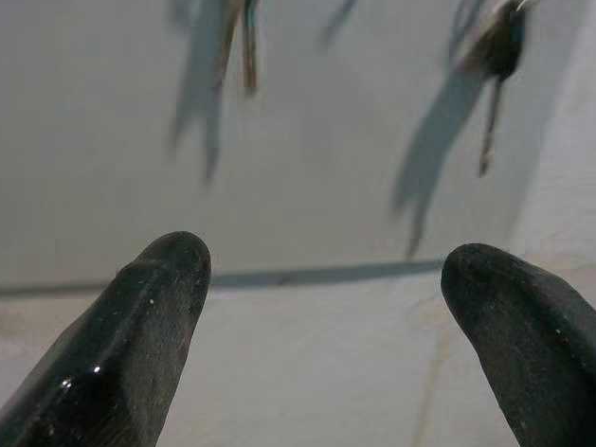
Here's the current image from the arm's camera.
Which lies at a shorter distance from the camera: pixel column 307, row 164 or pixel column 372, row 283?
pixel column 307, row 164

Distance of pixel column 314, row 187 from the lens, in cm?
19.6

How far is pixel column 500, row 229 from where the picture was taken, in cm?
24.3

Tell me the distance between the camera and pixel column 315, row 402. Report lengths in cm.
26.7

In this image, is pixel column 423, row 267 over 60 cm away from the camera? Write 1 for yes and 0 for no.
0

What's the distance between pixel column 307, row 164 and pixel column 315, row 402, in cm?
17.0

